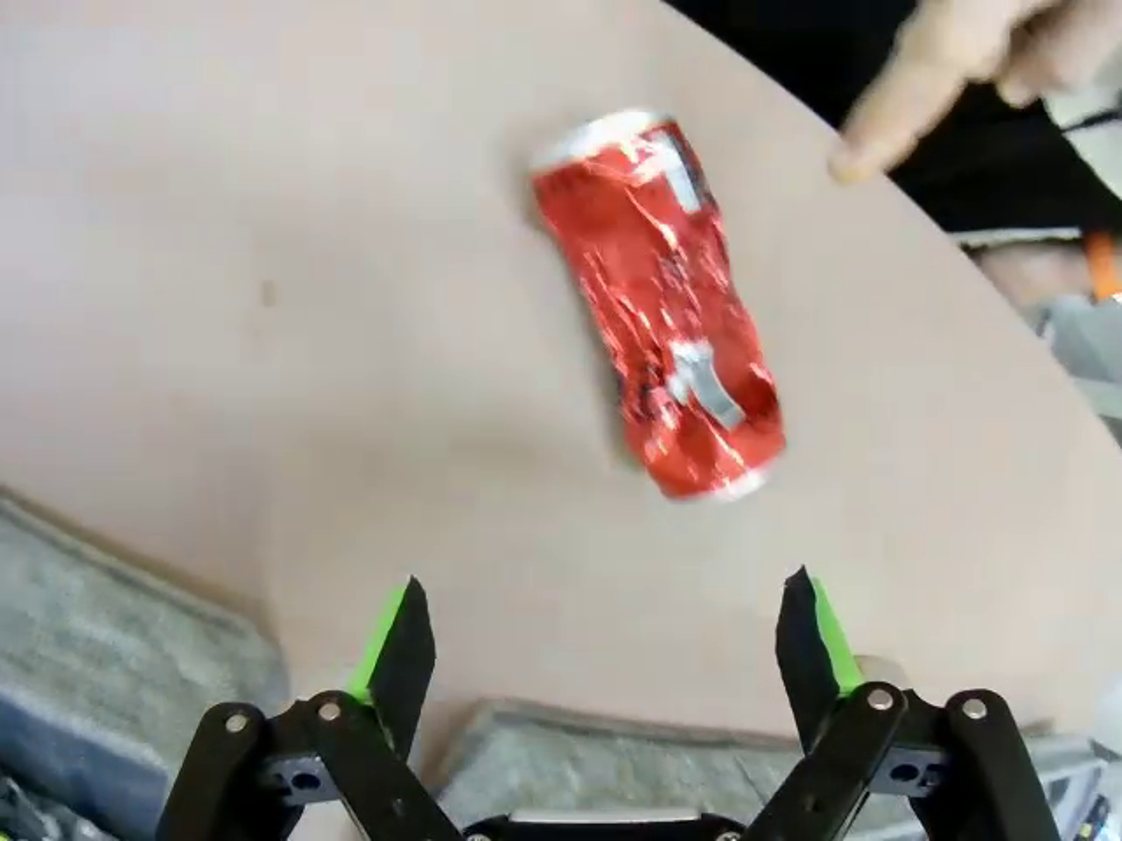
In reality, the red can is two inches wide.
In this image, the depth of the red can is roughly eight inches.
